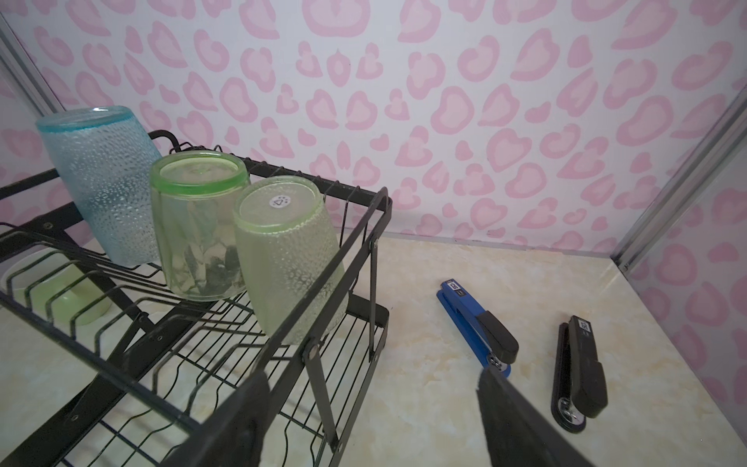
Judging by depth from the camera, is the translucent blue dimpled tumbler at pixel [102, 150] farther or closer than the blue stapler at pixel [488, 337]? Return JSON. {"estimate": "closer"}
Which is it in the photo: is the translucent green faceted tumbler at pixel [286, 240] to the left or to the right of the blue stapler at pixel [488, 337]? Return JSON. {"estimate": "left"}
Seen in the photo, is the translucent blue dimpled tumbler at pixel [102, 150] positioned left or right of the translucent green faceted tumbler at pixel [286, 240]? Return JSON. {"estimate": "left"}
